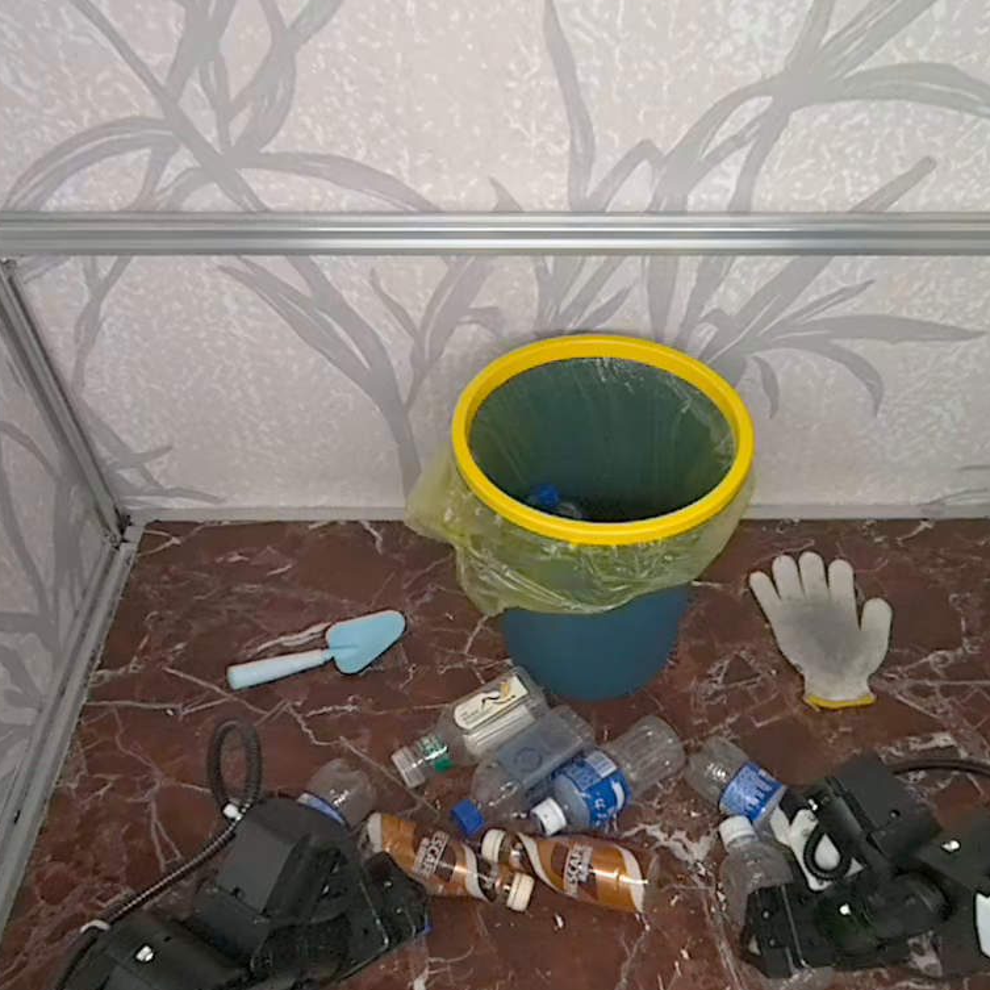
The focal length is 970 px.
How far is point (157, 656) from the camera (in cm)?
110.4
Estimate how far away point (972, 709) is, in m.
1.06
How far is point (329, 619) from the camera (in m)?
1.14
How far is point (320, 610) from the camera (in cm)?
114.8
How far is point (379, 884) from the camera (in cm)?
70.5
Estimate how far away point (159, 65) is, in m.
0.87
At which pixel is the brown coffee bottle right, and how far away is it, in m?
(608, 872), 0.873 m
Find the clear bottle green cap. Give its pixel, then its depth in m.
(427, 756), 0.974 m
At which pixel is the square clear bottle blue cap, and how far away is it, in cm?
(543, 748), 96.7 cm
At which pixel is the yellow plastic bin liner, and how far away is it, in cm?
(572, 473), 103.1 cm
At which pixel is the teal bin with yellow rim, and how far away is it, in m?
(590, 438), 1.017 m
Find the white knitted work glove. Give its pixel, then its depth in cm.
(838, 639), 110.5 cm
